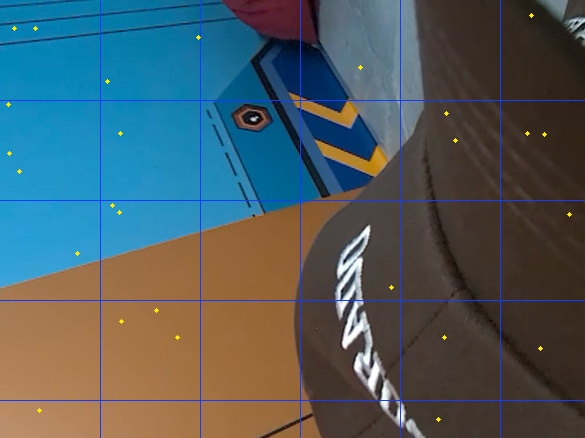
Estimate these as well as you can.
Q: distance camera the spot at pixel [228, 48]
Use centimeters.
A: 75.1 centimeters.
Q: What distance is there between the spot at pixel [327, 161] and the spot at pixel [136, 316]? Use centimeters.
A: 25.5 centimeters.
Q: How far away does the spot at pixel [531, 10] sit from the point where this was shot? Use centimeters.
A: 6.5 centimeters.
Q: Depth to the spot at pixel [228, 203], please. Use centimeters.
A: 59.3 centimeters.
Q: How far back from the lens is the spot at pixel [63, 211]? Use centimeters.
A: 58.6 centimeters.
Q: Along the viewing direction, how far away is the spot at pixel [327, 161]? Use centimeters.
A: 63.3 centimeters.
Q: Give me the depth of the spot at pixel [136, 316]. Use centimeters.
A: 51.5 centimeters.
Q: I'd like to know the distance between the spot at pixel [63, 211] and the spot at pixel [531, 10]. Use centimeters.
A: 57.4 centimeters.
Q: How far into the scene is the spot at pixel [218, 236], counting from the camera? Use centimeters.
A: 56.7 centimeters.
